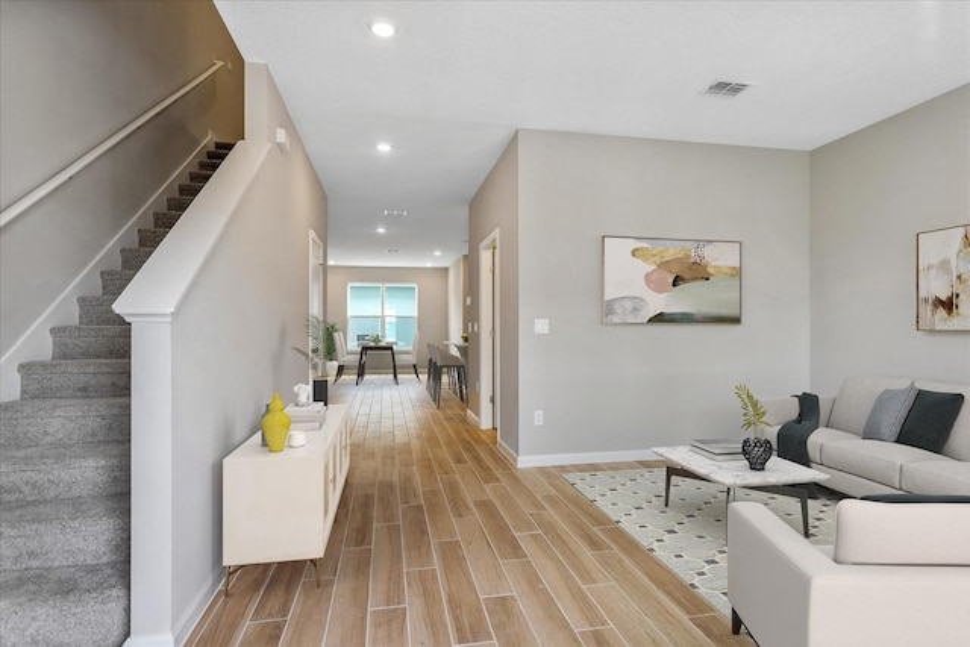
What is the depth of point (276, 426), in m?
2.178
